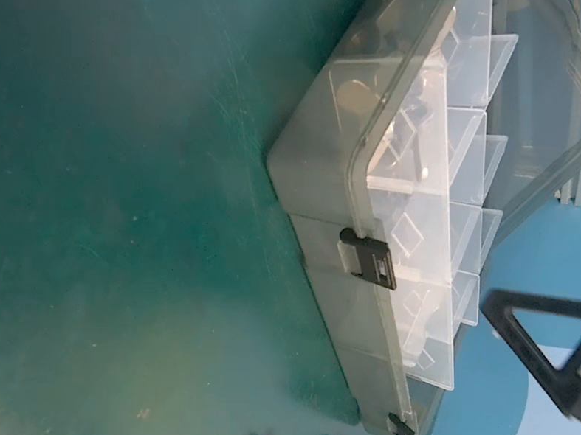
Work out how far pixel (163, 238) is from the camera's viewpoint.
Answer: Estimated at 17.5cm.
Is pixel (413, 176) further back in the scene than pixel (161, 192)?
Answer: yes
I need the actual distance from pixel (341, 259) to pixel (105, 408), not the on-screen one.
Answer: Around 12.3cm, point to point.
